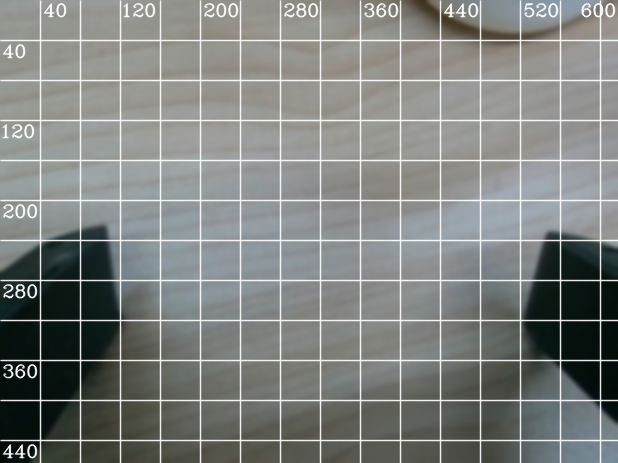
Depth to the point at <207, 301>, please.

roughly 10 cm

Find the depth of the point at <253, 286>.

roughly 10 cm

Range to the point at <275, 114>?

roughly 12 cm

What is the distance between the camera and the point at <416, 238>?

roughly 11 cm

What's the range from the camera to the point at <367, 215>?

roughly 11 cm

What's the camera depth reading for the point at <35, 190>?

roughly 11 cm

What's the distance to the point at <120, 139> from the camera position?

roughly 11 cm

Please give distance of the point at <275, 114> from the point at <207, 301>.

roughly 6 cm

